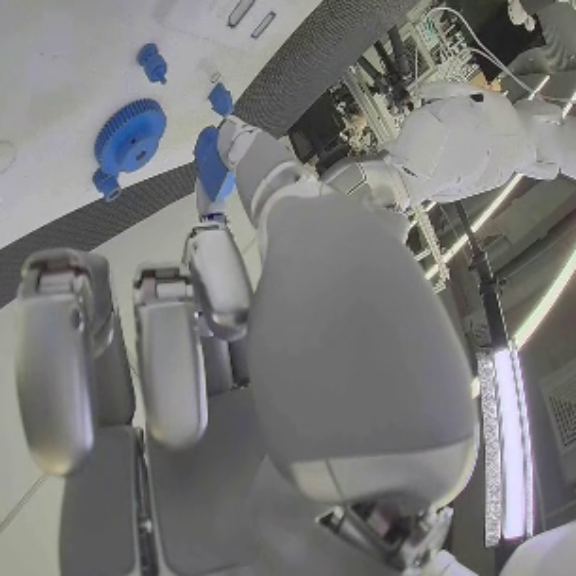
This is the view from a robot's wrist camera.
**Question:** Checking: how far is the gear seen at (129,133) from my camera right now, in inches? Round it. Return JSON.
**Answer:** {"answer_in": 6}

**Question:** I'm wondering how far the spot at pixel (280,99) is from the gear seen at (129,133). I need it in inches. Round it. Return JSON.
**Answer:** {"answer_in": 13}

**Question:** Distance of the spot at pixel (376,14) from the lens, in inches? Round it. Return JSON.
**Answer:** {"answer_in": 13}

**Question:** Work out how far the spot at pixel (65,80) is from the spot at pixel (150,203). I need it in inches. Round it. Return JSON.
**Answer:** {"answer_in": 12}

**Question:** Give me the range from the camera to the spot at pixel (159,17). I need it in inches. Round it. Return JSON.
**Answer:** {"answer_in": 4}

